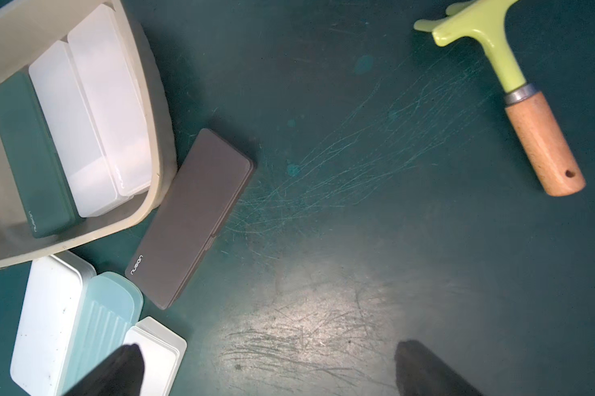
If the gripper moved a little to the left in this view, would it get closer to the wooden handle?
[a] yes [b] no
[b] no
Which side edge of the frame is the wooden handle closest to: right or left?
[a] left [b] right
[b] right
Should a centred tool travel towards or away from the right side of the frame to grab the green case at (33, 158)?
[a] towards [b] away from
[b] away from
